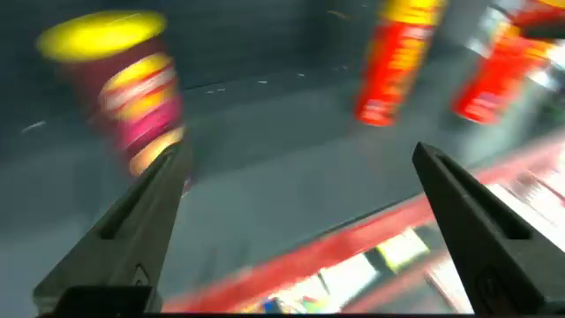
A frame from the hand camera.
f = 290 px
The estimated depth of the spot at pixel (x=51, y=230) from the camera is 32.1 cm.
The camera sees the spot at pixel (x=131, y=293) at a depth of 6.2 cm.
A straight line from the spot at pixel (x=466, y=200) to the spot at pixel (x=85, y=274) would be 10.7 cm long.
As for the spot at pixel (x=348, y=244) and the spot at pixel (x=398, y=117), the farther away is the spot at pixel (x=398, y=117).
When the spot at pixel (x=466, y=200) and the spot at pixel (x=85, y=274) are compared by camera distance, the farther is the spot at pixel (x=466, y=200).
